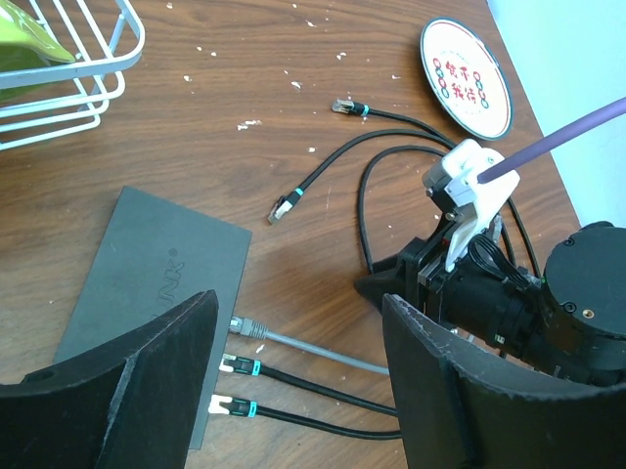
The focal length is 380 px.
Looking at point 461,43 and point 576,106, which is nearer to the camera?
point 461,43

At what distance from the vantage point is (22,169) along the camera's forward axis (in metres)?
0.257

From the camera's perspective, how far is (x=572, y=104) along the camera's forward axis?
0.699m

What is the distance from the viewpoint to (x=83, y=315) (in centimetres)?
23.3

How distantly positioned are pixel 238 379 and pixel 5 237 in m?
0.185

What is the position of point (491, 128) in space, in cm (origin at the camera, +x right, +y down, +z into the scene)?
(25.9, -16.4, 57.0)

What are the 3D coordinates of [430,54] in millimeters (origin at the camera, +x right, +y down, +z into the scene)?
(161, -265, 546)

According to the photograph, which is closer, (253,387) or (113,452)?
(113,452)

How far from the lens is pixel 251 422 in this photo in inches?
11.50

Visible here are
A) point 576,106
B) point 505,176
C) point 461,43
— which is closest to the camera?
point 505,176

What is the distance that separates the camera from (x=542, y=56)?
722 mm

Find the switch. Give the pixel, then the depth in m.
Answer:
(148, 275), 0.259 m

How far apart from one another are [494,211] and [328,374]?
0.197m

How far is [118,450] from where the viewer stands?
7.4 cm

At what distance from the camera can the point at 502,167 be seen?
0.732ft

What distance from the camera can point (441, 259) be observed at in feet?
0.889

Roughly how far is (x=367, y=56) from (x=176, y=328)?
1.533ft

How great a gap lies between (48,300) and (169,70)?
21.2 cm

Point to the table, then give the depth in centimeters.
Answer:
[294,59], 41.5 centimeters
